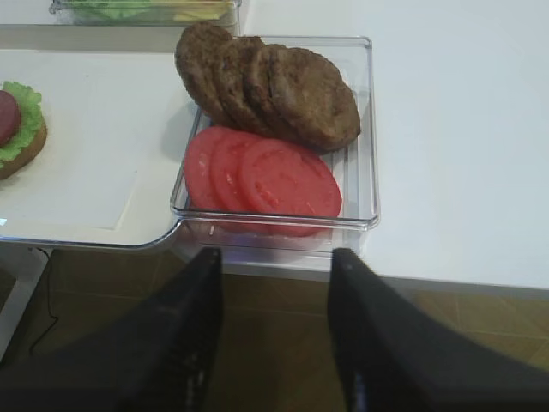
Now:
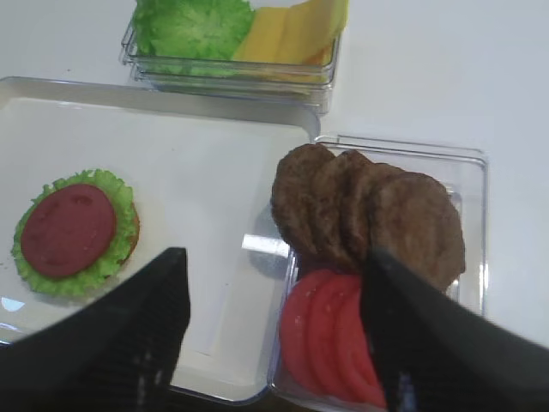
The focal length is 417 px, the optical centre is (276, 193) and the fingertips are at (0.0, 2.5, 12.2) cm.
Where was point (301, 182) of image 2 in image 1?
[205, 47]
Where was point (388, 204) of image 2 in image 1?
[284, 60]
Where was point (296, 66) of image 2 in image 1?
out of view
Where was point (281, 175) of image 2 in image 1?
[185, 34]
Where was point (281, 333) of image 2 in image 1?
[185, 171]
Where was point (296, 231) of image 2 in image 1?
[199, 80]
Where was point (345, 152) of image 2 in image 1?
[248, 37]
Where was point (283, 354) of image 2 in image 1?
[187, 187]
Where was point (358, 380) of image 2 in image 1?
[261, 202]
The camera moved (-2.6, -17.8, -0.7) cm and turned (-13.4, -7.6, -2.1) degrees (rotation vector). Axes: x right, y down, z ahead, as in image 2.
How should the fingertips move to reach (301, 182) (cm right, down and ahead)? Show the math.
In image 1: (205, 47)
Lens distortion: small
Without the rotation = (205, 47) rotated by (13.4, 7.6, 2.1) degrees = (264, -74)
Parallax in y = -74 - 182 = -256 px
Pixels from centre = -74 - 193 = -267 px
Depth = (focal length * move down - pixels from centre * move ahead) / parallax = (417 * (-17.8) - (-267) * (-0.7)) / (-256) = (-7422.6 - 186.9) / (-256) = -7609.5 / (-256) = 29.7 cm
Right of the camera = (x - centre x) * depth / focal length = (301 - 276) * 29.7 / 417 = 1.8 cm
Down from the camera = (y - centre y) * depth / focal length = (182 - 193) * 29.7 / 417 = -0.8 cm
Offset = (right, down, depth) - fingertips = (1.8, -0.8, 29.7) - (0.0, 2.5, 12.2) = (1.8, -3.3, 17.5) cm
Between the fingers? no
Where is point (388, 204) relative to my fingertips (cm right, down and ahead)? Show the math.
In image 1: (284, 60)
Lens distortion: small
Without the rotation = (284, 60) rotated by (13.4, 7.6, 2.1) degrees = (352, -60)
Parallax in y = -60 - 204 = -264 px
Pixels from centre = -60 - 193 = -253 px
Depth = (focal length * move down - pixels from centre * move ahead) / parallax = (417 * (-17.8) - (-253) * (-0.7)) / (-264) = (-7422.6 - 177.1) / (-264) = -7599.7 / (-264) = 28.8 cm
Right of the camera = (x - centre x) * depth / focal length = (388 - 276) * 28.8 / 417 = 7.7 cm
Down from the camera = (y - centre y) * depth / focal length = (204 - 193) * 28.8 / 417 = 0.8 cm
Offset = (right, down, depth) - fingertips = (7.7, 0.8, 28.8) - (0.0, 2.5, 12.2) = (7.7, -1.7, 16.6) cm
Between the fingers? no
